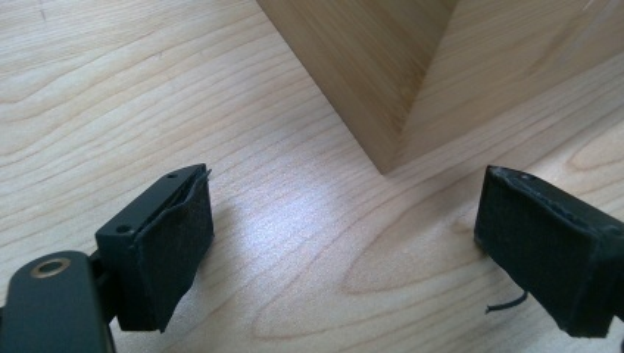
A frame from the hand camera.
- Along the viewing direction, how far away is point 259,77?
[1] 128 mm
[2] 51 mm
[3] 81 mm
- [1]
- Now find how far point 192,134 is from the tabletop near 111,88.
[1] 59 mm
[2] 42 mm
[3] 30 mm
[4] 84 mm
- [2]
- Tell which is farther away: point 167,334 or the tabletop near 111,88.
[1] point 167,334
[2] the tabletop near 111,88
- [2]
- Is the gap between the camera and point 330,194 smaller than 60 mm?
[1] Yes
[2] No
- [2]
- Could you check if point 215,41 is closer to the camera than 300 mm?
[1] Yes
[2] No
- [1]
